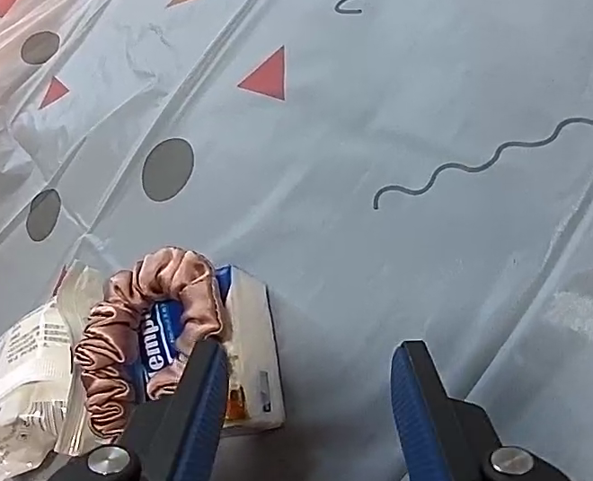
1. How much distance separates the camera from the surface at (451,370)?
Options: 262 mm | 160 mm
160 mm
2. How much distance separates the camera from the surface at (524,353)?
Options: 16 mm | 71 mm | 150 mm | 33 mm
150 mm
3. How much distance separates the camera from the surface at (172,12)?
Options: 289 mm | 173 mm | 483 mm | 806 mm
289 mm
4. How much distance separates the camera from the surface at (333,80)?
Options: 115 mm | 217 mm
217 mm
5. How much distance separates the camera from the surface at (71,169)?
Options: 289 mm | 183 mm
289 mm
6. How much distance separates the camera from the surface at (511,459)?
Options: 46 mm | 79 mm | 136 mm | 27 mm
79 mm
